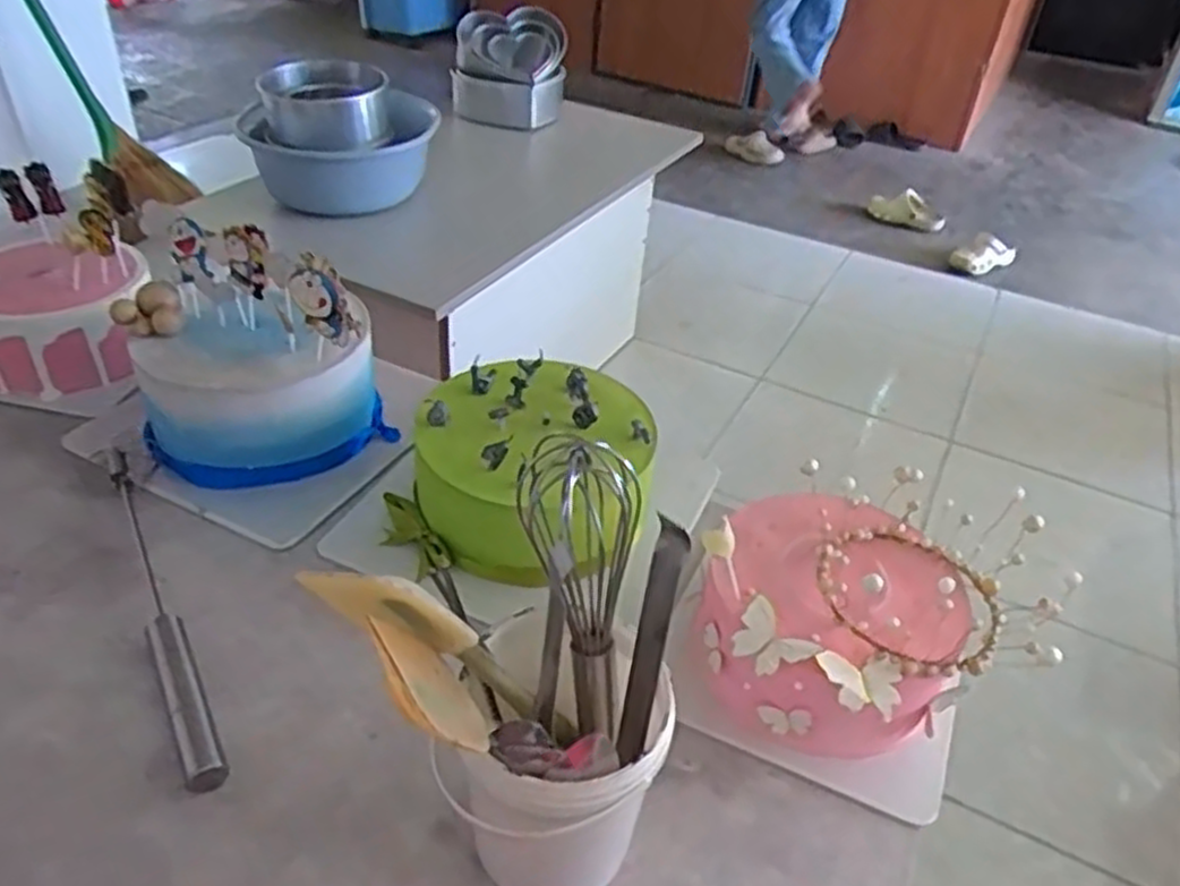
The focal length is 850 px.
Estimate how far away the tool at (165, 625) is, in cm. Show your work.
Edge pixels: (117, 448), (209, 790)
Actual span across the line of sight ~ 26.3 cm
Apparent span = sqrt((209 - 117)**2 + (790 - 448)**2) = 354 px
Distance = focal length * actual span / apparent span = 850 * 26.3 / 354 = 63.1 cm
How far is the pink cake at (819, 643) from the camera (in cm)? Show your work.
Edge pixels: (694, 624), (1002, 624)
Actual span across the line of sight ~ 21.3 cm
Apparent span = 1002 - 694 = 308 px
Distance = focal length * actual span / apparent span = 850 * 21.3 / 308 = 58.8 cm
